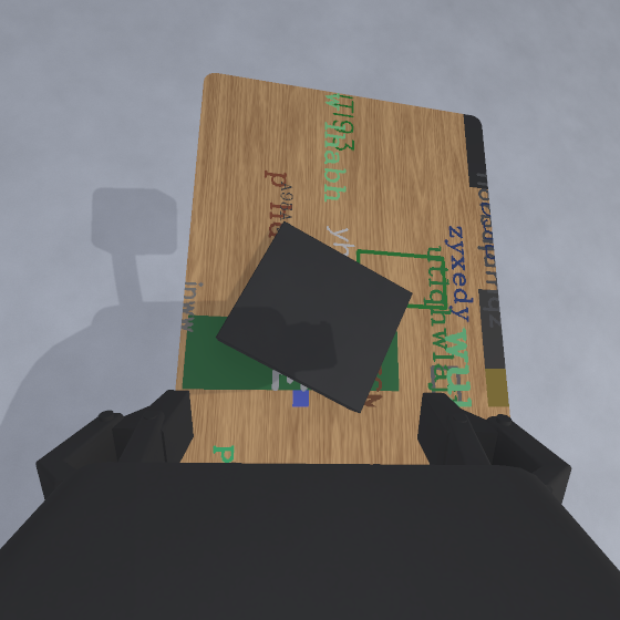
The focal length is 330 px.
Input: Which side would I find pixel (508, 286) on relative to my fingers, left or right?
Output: right
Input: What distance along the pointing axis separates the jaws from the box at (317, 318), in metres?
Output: approx. 0.114 m
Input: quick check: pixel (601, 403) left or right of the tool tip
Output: right
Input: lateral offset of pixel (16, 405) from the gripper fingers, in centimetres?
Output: 19.5 cm left
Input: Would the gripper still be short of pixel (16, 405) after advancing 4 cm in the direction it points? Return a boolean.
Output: true
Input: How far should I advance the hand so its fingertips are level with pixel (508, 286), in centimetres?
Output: approx. 18.4 cm
